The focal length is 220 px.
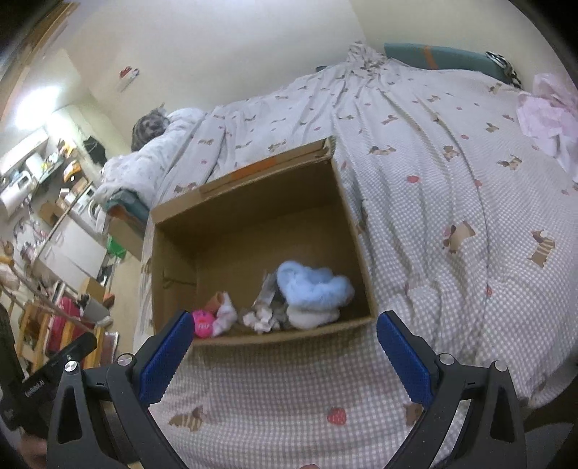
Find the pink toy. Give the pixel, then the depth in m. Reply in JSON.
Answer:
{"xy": [202, 323], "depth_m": 0.302}

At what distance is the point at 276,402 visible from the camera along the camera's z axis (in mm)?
228

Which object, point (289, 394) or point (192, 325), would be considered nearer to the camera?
point (192, 325)

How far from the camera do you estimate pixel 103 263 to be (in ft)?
6.719

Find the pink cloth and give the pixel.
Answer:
[549, 119]

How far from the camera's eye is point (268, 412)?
0.730ft

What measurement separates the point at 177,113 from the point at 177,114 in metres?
0.014

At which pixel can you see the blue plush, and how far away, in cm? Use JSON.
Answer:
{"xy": [313, 285], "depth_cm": 24.4}

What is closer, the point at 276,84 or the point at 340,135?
the point at 340,135

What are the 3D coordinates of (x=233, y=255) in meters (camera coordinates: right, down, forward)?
(-0.091, 0.009, 0.365)

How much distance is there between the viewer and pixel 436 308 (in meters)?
0.206

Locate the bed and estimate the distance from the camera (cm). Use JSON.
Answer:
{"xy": [452, 188], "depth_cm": 28.4}

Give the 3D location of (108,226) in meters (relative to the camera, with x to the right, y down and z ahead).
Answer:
(-0.832, -0.109, 0.786)

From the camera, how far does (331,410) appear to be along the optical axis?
0.199 metres

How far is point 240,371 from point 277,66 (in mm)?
1798

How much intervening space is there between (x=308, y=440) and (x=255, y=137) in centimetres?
88.0

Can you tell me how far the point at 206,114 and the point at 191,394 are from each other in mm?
1362

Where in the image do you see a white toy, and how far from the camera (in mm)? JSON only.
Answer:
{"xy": [313, 318], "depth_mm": 234}

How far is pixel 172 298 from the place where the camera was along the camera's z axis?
31.1cm

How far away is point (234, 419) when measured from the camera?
226 mm

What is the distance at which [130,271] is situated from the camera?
163.8 cm

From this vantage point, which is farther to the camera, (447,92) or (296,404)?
(447,92)
